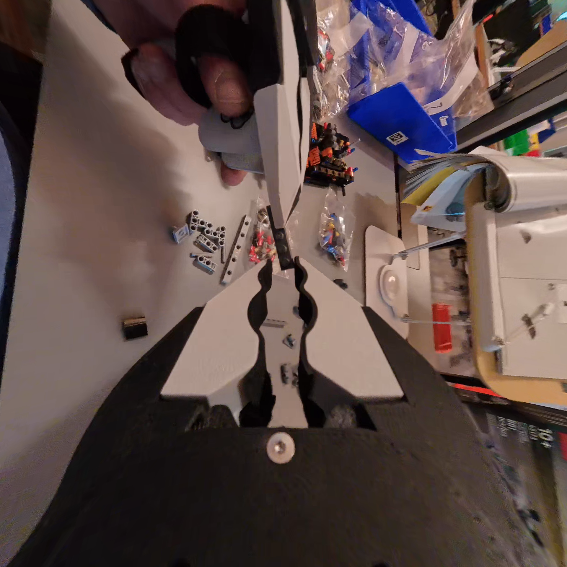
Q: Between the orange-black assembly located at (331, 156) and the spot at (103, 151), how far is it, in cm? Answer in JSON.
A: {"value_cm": 26.5}
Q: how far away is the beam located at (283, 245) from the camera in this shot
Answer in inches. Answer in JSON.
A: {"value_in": 5.6}
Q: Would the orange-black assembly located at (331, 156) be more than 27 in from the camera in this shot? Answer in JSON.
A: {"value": false}
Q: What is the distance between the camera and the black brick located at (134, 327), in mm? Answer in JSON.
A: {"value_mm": 203}
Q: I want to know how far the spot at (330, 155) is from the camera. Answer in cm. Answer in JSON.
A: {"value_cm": 33.1}
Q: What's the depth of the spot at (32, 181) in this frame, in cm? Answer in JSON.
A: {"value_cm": 17.5}
